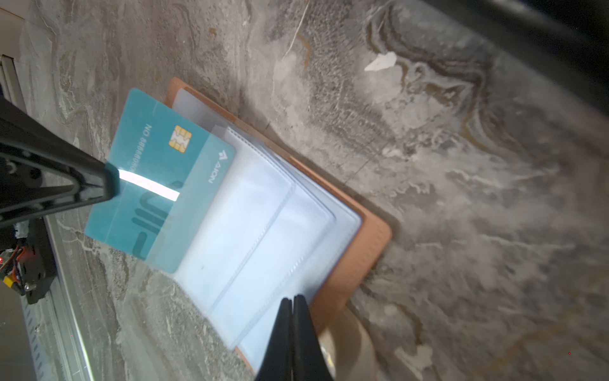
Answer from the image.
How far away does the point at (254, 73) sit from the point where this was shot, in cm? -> Roughly 12.7 cm
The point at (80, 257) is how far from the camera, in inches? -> Roughly 8.8 in
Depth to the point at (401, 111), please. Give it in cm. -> Roughly 9.1 cm
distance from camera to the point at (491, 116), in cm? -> Roughly 7.8 cm
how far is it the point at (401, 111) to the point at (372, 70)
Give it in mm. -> Roughly 23 mm
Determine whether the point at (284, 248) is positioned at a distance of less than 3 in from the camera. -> No
